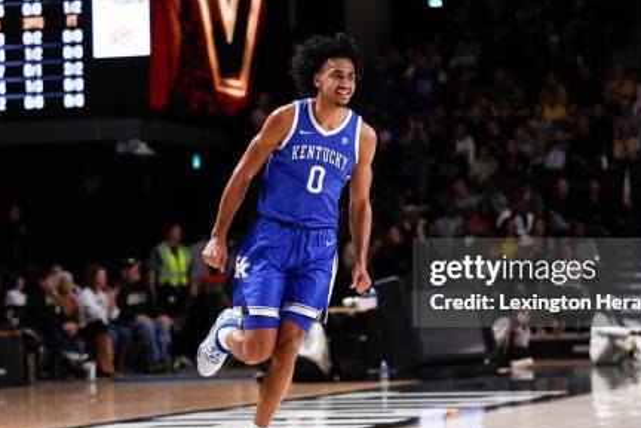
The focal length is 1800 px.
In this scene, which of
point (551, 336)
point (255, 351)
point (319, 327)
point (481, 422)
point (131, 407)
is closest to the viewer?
point (255, 351)

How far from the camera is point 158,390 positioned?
16776 mm

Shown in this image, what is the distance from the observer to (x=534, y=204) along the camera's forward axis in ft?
71.6

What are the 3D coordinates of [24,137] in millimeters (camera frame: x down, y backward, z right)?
(-836, -19726, -3238)

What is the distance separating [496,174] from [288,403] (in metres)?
10.0

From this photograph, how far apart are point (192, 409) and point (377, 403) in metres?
1.40

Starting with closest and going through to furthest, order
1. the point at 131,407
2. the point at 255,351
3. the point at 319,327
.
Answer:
the point at 255,351 < the point at 131,407 < the point at 319,327

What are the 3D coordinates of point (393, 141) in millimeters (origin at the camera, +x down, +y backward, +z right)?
(-987, -24715, 1008)

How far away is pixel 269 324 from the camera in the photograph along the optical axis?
8.01 meters

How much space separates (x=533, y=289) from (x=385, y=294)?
406 cm

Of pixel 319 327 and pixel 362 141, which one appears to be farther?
pixel 319 327

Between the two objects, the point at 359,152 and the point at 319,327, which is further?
the point at 319,327

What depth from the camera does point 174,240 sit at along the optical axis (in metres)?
21.3

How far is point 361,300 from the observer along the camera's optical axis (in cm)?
1781

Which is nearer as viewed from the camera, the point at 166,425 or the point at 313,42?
the point at 313,42

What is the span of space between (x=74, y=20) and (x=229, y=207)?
11.0 metres

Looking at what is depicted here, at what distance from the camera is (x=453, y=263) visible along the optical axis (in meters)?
19.9

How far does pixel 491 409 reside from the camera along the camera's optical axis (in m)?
12.5

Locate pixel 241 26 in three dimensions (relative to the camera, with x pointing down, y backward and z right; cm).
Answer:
(-239, -2289, -101)

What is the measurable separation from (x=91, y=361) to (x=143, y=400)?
4894 millimetres

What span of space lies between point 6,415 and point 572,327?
28.8ft

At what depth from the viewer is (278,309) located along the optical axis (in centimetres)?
805

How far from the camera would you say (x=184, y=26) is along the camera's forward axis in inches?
823
